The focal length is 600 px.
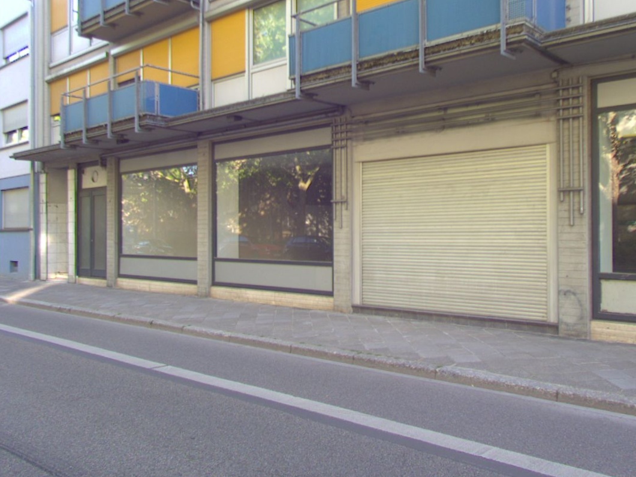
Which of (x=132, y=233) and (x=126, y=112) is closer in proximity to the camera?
(x=126, y=112)

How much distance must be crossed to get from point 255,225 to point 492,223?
1159 cm

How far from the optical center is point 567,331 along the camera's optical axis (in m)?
7.95

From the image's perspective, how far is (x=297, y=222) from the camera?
68.3 ft

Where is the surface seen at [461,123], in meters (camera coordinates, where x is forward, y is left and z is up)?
(9.03, -2.18, 1.70)

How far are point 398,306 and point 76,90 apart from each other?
9358 mm

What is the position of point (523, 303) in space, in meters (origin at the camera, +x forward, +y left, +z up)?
(8.46, -2.91, -0.90)

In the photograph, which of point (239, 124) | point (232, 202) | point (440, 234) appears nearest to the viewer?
point (440, 234)

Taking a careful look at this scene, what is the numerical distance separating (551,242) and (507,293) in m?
0.96

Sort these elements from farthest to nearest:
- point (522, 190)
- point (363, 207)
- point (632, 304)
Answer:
1. point (363, 207)
2. point (522, 190)
3. point (632, 304)

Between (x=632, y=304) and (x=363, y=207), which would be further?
(x=363, y=207)

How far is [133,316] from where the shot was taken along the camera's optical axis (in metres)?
11.2

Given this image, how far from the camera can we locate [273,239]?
20023 millimetres

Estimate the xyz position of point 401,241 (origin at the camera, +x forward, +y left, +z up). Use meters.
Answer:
(9.87, -1.39, -0.05)

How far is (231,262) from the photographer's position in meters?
12.7

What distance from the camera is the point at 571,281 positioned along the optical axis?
26.0 ft

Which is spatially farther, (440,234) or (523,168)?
(440,234)

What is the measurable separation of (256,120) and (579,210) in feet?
20.8

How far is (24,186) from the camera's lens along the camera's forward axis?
19563 millimetres

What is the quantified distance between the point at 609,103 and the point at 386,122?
350 centimetres

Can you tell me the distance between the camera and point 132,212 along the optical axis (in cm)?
1614

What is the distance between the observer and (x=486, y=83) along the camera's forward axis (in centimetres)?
867

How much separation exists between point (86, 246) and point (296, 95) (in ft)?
32.2
